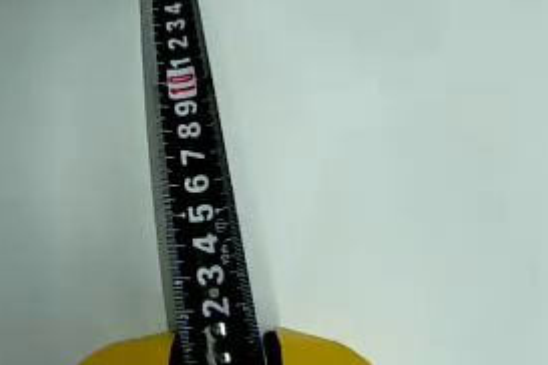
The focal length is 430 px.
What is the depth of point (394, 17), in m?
0.18
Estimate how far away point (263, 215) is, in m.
0.14
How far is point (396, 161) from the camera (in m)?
0.15
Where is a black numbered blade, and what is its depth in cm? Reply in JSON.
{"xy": [213, 313], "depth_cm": 11.3}
